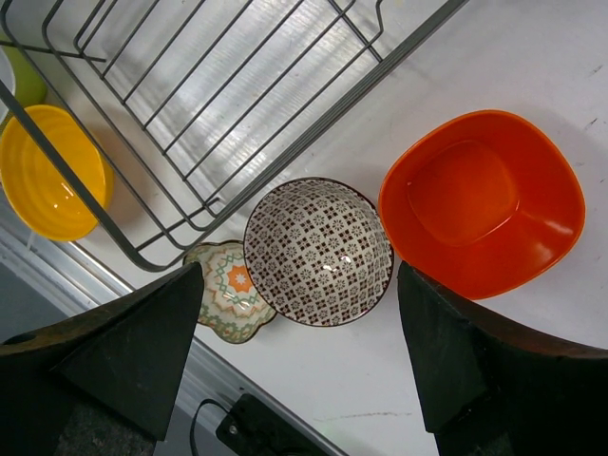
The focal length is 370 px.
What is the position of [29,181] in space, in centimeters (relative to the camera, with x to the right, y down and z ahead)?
(-28.2, -4.4, 37.0)

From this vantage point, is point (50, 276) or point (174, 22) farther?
point (50, 276)

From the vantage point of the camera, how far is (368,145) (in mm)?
312

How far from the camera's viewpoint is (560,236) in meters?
0.231

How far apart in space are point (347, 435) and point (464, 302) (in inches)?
13.44

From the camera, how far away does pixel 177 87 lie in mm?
337

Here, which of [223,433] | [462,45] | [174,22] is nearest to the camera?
[462,45]

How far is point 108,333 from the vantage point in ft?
0.270

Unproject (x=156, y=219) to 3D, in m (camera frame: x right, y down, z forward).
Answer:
(-0.125, -0.005, 0.301)

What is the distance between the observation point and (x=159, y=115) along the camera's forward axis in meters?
0.352

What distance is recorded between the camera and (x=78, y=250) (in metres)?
0.420

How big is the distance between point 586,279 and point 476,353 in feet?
0.928

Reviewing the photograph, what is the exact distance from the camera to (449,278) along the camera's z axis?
0.861 feet

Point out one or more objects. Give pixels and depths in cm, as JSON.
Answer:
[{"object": "rack", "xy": [238, 124], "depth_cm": 33.3}, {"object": "red-orange bowl", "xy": [480, 199], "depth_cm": 29.6}, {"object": "scalloped floral bowl", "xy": [223, 290], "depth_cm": 37.1}, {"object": "grey-brown patterned bowl", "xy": [318, 251], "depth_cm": 33.3}]

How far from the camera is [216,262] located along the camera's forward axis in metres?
0.364

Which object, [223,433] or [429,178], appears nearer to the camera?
[429,178]

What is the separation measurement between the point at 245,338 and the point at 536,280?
25.2cm

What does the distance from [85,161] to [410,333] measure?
0.361 m
